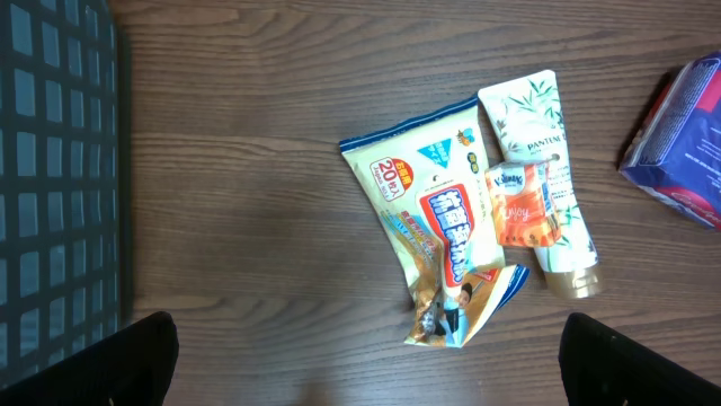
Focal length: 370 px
Tell me how far it is between pixel <401, 376> and the snack pouch seen at <438, 226>.
Answer: 6.6 inches
How far do you reckon pixel <278, 276> is from pixel <347, 23>?
Answer: 10.2 inches
Is it pixel <557, 261> or pixel <401, 376> that's closer to the camera?
Answer: Pixel <557, 261>
How far is it from pixel <557, 261> over to pixel <513, 229>?
Answer: 1.8 inches
Work out how far the snack pouch seen at <438, 226> is from the camera's viewpoint.
Answer: 12.8 inches
distance from camera to pixel <278, 276>?
Answer: 14.4 inches
